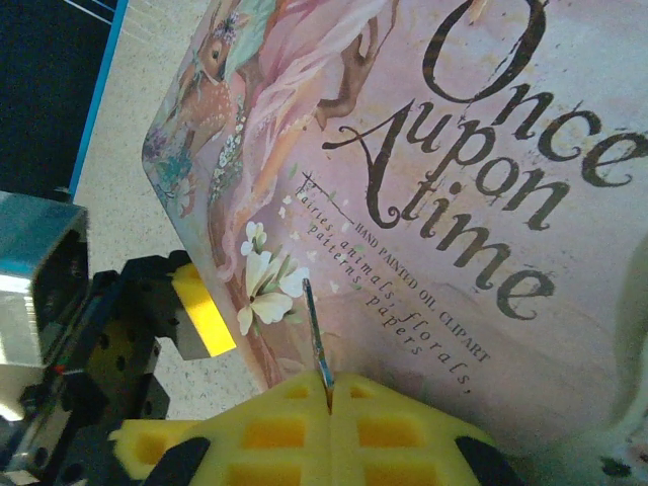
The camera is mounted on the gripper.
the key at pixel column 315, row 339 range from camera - 3.9 in
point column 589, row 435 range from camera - 2.6 in
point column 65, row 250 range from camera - 5.1 in
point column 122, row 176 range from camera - 17.4 in
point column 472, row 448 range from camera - 2.4 in
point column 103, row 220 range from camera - 18.1 in
